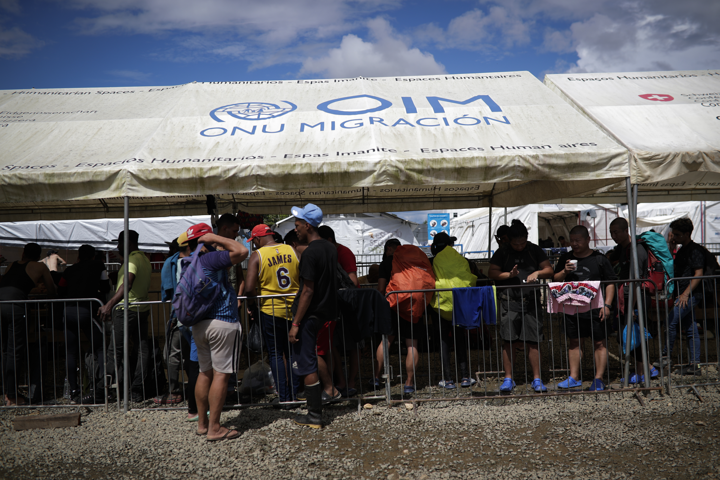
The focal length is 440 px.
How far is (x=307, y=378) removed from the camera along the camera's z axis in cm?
416

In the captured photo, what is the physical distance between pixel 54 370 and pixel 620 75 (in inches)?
351

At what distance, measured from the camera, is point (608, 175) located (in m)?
4.80

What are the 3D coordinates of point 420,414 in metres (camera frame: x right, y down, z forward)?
(0.62, 1.78, 4.48)

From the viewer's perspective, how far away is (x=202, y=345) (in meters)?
3.96

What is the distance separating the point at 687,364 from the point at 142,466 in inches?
252

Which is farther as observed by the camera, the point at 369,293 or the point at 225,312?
the point at 369,293

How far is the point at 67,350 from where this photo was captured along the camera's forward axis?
16.9 ft

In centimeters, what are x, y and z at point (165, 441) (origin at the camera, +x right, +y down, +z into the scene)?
(-180, 187, 406)

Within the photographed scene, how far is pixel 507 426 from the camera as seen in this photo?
4.17 m

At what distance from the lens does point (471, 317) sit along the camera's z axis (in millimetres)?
4840

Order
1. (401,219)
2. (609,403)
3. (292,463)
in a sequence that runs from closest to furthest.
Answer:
(292,463)
(609,403)
(401,219)

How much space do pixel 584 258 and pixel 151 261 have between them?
11.0 metres

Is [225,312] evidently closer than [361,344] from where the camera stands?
Yes

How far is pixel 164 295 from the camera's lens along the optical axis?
480cm

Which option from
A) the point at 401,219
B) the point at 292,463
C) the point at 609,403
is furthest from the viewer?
the point at 401,219

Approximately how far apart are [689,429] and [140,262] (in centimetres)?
591

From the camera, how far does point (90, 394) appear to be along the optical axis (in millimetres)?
5230

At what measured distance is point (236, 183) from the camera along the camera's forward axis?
4.81 metres

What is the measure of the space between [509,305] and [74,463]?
446 cm

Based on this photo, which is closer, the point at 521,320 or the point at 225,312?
the point at 225,312

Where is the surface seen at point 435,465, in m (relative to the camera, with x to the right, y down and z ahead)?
(0.61, 1.82, 3.56)

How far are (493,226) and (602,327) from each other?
13.9 m
